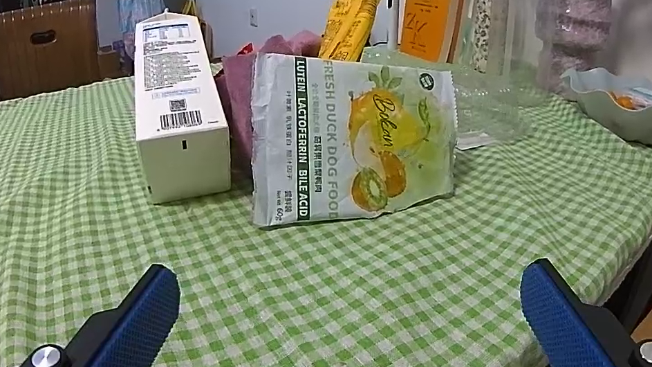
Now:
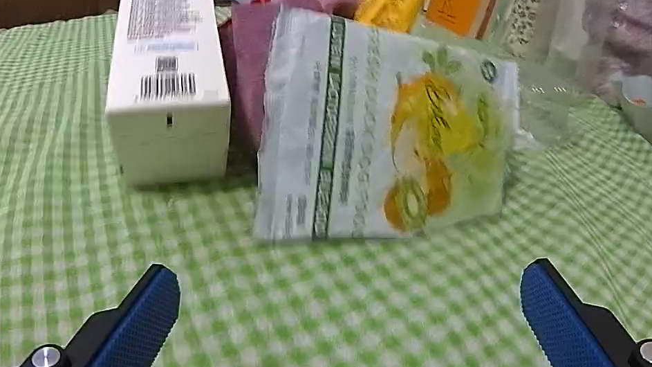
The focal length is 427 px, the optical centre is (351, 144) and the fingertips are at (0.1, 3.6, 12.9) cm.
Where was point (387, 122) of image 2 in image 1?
[345, 128]
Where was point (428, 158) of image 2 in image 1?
[382, 154]
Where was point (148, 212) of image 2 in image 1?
[173, 217]
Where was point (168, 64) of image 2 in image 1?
[179, 105]
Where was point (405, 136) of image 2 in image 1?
[361, 138]
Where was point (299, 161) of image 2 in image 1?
[282, 163]
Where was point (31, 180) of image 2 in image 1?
[76, 205]
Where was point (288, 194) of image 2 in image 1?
[277, 190]
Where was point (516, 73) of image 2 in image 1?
[450, 80]
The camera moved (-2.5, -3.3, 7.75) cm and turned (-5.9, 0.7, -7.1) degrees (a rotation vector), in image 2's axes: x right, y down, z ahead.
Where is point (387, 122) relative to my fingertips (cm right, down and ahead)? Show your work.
Same point in image 1: (345, 128)
Lens distortion: small
With the camera's turn undone = (345, 128) rotated by (5.9, -0.7, 7.1) degrees = (344, 83)
Shift in x = 344 − 387 = -43 px
Pixels from centre = 344 − 351 = -7 px
Depth = (focal length × move right − pixels from centre × move ahead) ÷ shift = (427 × (-2.5) − (-7) × 7.75) ÷ (-43) = (-1067.5 − (-54.25)) ÷ (-43) = -1013.25 ÷ (-43) = 23.6 cm
Right of the camera = (x − centre x) × depth ÷ focal length = (387 − 351) × 23.6 ÷ 427 = 2.0 cm
Down from the camera = (y − centre y) × depth ÷ focal length = (122 − 144) × 23.6 ÷ 427 = -1.2 cm
Offset = (right, down, depth) − fingertips = (2.0, -1.2, 23.6) − (0.1, 3.6, 12.9) = (1.9, -4.8, 10.7) cm
Would closing now pinch that exact spot? no
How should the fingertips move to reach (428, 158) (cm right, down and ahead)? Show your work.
Same point in image 1: (382, 154)
Lens distortion: small
With the camera's turn undone = (382, 154) rotated by (5.9, -0.7, 7.1) degrees = (378, 114)
Shift in x = 378 − 428 = -50 px
Pixels from centre = 378 − 351 = 27 px
Depth = (focal length × move right − pixels from centre × move ahead) ÷ shift = (427 × (-2.5) − 27 × 7.75) ÷ (-50) = (-1067.5 − 209.25) ÷ (-50) = -1276.75 ÷ (-50) = 25.5 cm
Right of the camera = (x − centre x) × depth ÷ focal length = (428 − 351) × 25.5 ÷ 427 = 4.6 cm
Down from the camera = (y − centre y) × depth ÷ focal length = (158 − 144) × 25.5 ÷ 427 = 0.8 cm
Offset = (right, down, depth) − fingertips = (4.6, 0.8, 25.5) − (0.1, 3.6, 12.9) = (4.5, -2.8, 12.6) cm
Would closing now pinch that exact spot? no
